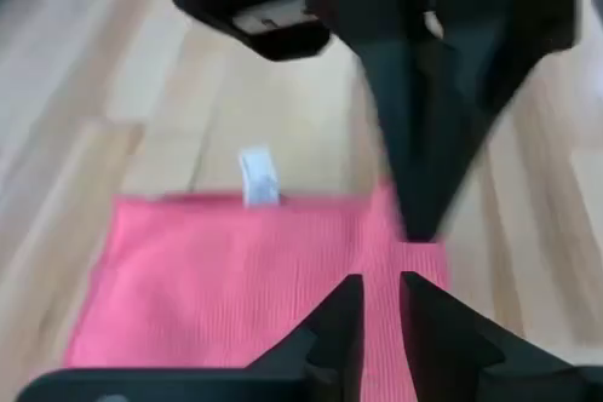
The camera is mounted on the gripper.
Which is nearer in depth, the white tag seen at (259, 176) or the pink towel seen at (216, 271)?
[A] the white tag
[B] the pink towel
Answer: B
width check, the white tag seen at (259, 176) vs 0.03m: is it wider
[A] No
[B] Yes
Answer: A
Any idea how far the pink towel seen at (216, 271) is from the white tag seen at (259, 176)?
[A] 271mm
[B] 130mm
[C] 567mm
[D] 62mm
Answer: D
